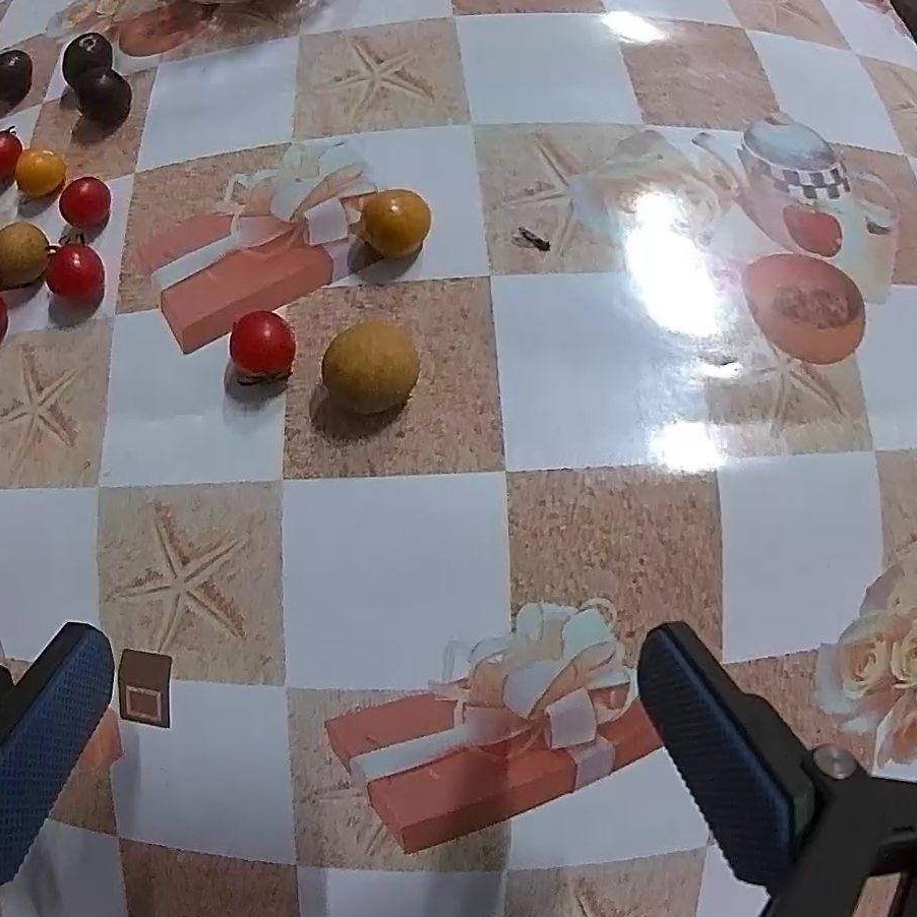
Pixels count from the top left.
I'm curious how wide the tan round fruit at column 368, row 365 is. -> 27 mm or so.
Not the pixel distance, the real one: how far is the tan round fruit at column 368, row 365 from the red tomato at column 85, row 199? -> Somewhere around 136 mm.
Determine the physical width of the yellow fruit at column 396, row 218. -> Roughly 22 mm.
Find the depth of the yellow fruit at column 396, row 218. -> Approximately 182 mm.
